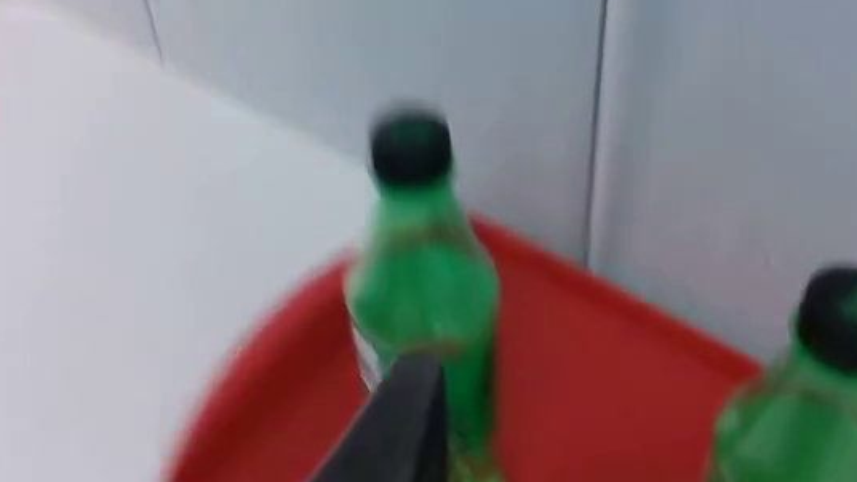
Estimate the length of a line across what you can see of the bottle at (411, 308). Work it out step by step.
Real size ≈ 5.8 cm
Endpoints: (349, 310), (498, 306)
Size in pixels = √((498 - 349)² + (310 - 306)²) = 149 px
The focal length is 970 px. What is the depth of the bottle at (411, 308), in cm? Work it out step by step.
Depth = focal length × real size / size in pixels = 970 × 5.8 / 149 = 37.8 cm
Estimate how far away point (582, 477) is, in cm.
51.6
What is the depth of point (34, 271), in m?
0.632
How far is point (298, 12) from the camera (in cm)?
65.1
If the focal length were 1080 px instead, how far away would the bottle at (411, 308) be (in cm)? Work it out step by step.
Depth = focal length × real size / size in pixels = 1080 × 5.8 / 149 = 42.0 cm
